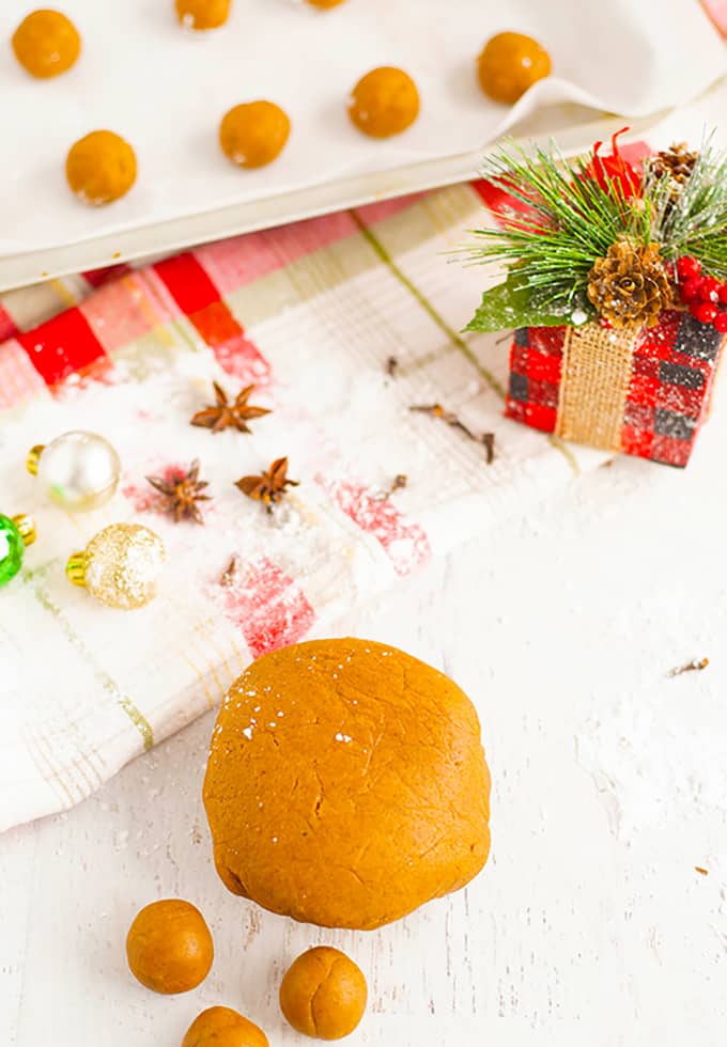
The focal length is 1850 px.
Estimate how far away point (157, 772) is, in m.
0.673
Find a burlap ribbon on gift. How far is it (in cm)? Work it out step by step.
Location: (594, 385)
Endpoints: (588, 443), (602, 327)
Size in the image = sqrt((602 - 588)^2 + (443 - 327)^2) = 117 px
Physical size ≈ 4.5 cm
Depth = focal length * physical size / size in the image = 1850 * 4.5 / 117 = 71.2 cm
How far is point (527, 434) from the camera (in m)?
0.751
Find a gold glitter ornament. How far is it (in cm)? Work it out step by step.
Location: (120, 565)
Endpoints: (71, 580), (166, 552)
Size in the image = sqrt((166 - 71)^2 + (580 - 552)^2) = 99 px
Physical size ≈ 3.6 cm
Depth = focal length * physical size / size in the image = 1850 * 3.6 / 99 = 67.3 cm
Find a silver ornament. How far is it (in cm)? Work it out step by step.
Location: (77, 470)
Endpoints: (28, 455), (118, 483)
Size in the image = sqrt((118 - 28)^2 + (483 - 455)^2) = 94 px
Physical size ≈ 3.5 cm
Depth = focal length * physical size / size in the image = 1850 * 3.5 / 94 = 68.9 cm
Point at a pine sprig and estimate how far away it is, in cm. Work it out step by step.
Location: (555, 221)
Endpoints: (482, 174), (645, 243)
Size in the image = sqrt((645 - 482)^2 + (243 - 174)^2) = 177 px
Physical size ≈ 6.6 cm
Depth = focal length * physical size / size in the image = 1850 * 6.6 / 177 = 69.0 cm
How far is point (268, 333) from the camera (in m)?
0.776
